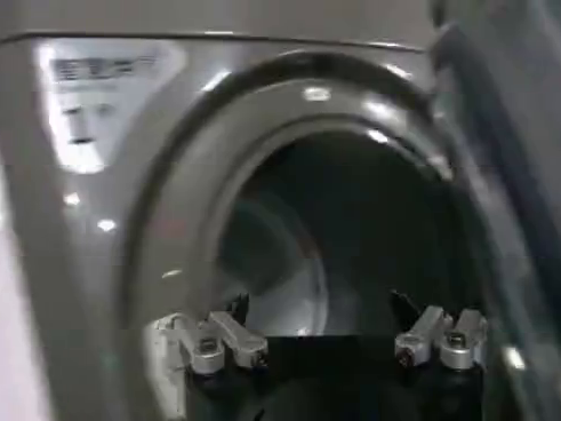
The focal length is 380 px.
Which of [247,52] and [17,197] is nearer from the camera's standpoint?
[17,197]

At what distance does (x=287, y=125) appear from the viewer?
0.444 meters

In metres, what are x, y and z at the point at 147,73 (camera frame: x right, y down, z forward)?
(-0.134, -0.139, 0.394)

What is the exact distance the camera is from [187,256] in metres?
0.368

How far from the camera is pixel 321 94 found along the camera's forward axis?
0.470 metres

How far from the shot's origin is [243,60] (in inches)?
17.40

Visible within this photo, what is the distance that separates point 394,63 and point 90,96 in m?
0.423

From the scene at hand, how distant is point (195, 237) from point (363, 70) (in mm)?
299

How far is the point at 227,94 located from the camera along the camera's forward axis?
1.384ft

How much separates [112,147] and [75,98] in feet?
0.176

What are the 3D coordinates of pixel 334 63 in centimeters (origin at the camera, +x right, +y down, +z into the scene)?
(6.8, -18.5, 47.5)

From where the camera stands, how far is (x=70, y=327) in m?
0.328

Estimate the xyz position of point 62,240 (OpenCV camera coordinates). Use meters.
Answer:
(-0.188, 0.026, 0.337)

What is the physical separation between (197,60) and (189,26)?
3.9 cm

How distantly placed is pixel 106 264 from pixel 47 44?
0.688 ft

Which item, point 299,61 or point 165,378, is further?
point 299,61

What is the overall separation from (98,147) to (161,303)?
157mm

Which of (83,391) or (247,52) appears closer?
(83,391)

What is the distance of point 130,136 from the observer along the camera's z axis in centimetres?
37.7

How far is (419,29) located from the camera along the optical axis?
0.638 meters

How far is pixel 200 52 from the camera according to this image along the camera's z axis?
42.3 centimetres
